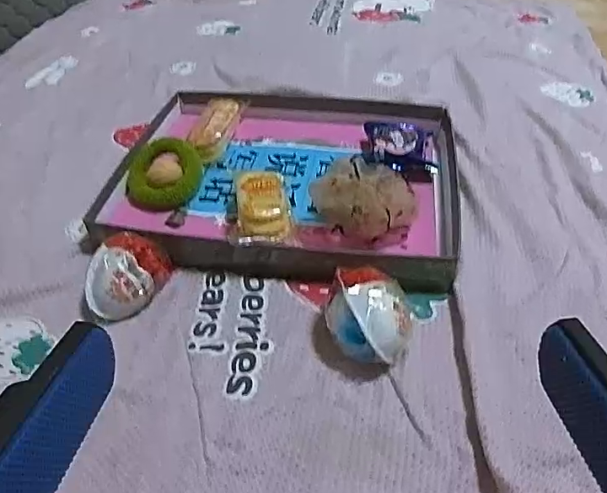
**Question:** How much extra depth does the spot at pixel x=605, y=133 have over the spot at pixel x=187, y=298? Round it.
**Answer:** 13 cm

**Question:** How much is the distance from the spot at pixel x=187, y=298 to the spot at pixel x=605, y=133? Round it.
**Answer:** 49 cm

**Question:** Estimate the camera's range to the spot at pixel x=280, y=367. Round it.
**Answer:** 33 cm

**Question:** From where this photo was taken, how far away is the spot at pixel x=2, y=438? Round it.
**Answer:** 7 cm

**Question:** Judging from the image, how far is the spot at pixel x=606, y=422 from the spot at pixel x=591, y=47? Round it.
**Answer:** 81 cm

**Question:** How far off is the spot at pixel x=606, y=422 from whoever took this picture? Round it.
**Answer:** 8 cm

**Question:** Where along the depth axis is the spot at pixel x=173, y=329, counting from the camera? Round it.
**Answer:** 36 cm

